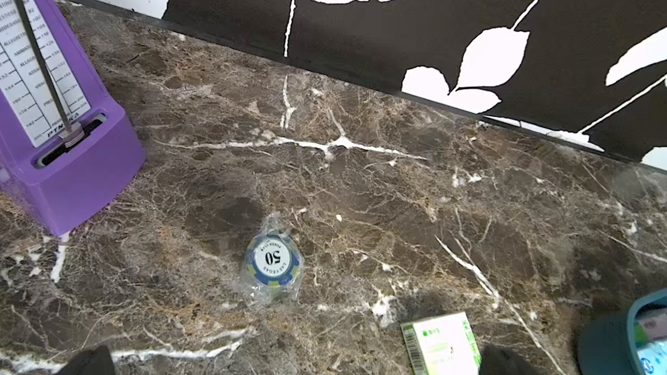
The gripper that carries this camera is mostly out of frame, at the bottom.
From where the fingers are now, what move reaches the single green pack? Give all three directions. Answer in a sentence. You'd move 11.0 cm right, 17.5 cm down and 11.8 cm forward.
